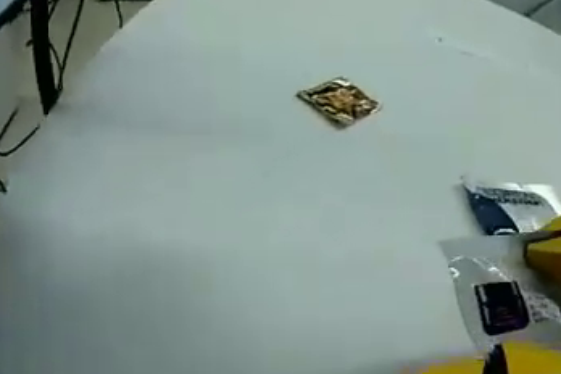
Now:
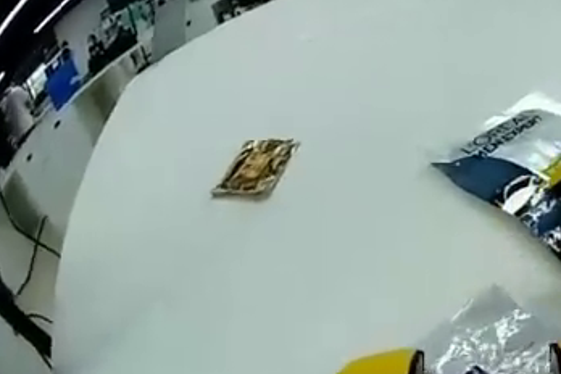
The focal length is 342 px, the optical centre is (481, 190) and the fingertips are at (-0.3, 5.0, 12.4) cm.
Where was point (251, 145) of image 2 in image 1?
[343, 83]
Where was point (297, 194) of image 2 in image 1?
[363, 143]
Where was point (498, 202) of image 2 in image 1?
[489, 234]
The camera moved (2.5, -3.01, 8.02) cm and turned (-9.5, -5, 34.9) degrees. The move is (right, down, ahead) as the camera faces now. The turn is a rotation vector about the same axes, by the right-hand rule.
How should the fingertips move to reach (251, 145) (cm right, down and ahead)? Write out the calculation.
Match in image 1: (343, 83)
Lens distortion: too large to triangulate
Depth: about 24.0 cm
Right of the camera: about -19.5 cm
Down from the camera: about -3.8 cm
Offset = (right, down, depth) - fingertips = (-19.5, -3.8, 24.0) - (-0.3, 5.0, 12.4) = (-19.2, -8.8, 11.6) cm
Between the fingers? no
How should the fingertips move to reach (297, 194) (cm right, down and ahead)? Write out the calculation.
Match in image 1: (363, 143)
Lens distortion: too large to triangulate
Depth: about 20.2 cm
Right of the camera: about -12.2 cm
Down from the camera: about 0.3 cm
Offset = (right, down, depth) - fingertips = (-12.2, 0.3, 20.2) - (-0.3, 5.0, 12.4) = (-11.9, -4.7, 7.8) cm
Between the fingers? no
